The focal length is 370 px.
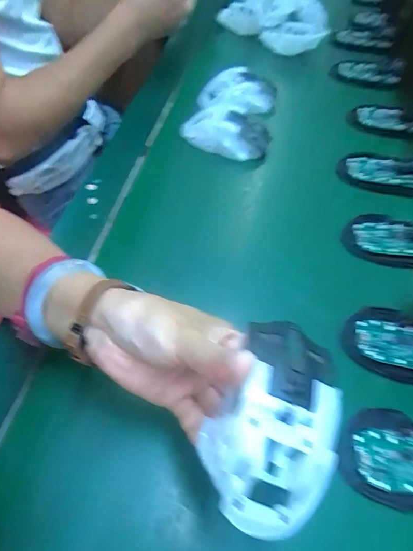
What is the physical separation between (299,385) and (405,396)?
7.47 inches

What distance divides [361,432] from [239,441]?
167 mm

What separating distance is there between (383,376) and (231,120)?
360 millimetres

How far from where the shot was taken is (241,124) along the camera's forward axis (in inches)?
20.22

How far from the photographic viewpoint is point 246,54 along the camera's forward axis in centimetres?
76.4

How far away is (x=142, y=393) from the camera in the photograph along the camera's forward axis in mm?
233

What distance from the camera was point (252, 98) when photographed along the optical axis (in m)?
0.555

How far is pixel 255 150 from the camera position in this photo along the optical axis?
51.2cm

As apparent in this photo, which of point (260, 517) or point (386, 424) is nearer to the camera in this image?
point (260, 517)

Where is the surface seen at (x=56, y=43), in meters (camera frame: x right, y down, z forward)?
(-0.255, -0.386, 0.668)

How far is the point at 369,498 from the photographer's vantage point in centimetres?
26.5

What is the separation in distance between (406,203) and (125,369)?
1.407ft

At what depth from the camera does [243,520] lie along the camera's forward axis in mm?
168

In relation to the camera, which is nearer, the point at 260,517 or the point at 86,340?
the point at 260,517

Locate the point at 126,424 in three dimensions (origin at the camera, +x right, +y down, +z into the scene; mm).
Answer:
(-69, 129, 306)

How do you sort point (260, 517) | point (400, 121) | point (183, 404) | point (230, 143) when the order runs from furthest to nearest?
point (400, 121), point (230, 143), point (183, 404), point (260, 517)

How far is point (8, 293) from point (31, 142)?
0.915 feet

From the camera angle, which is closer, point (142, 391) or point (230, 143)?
point (142, 391)

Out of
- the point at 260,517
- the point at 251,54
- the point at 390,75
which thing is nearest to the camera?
the point at 260,517

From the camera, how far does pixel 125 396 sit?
0.311 meters

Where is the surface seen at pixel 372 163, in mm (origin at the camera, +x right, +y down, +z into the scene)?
(214, -142, 521)

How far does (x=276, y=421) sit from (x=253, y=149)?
40.9 centimetres

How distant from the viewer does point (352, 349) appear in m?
0.346
